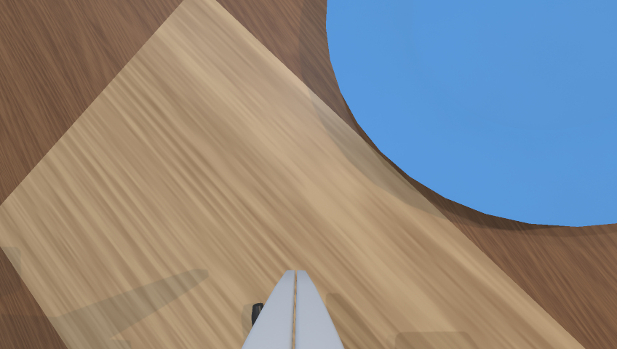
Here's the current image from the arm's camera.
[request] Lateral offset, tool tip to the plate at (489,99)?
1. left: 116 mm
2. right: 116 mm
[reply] 2
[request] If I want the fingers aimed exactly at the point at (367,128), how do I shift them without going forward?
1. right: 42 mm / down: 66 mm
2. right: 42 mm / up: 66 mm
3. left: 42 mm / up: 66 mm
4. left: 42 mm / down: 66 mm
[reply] 2
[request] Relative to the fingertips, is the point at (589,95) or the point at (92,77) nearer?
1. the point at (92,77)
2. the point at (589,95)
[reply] 2
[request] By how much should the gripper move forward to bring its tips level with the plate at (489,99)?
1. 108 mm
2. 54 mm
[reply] 2
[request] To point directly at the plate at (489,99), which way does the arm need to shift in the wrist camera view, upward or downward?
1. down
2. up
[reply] 2
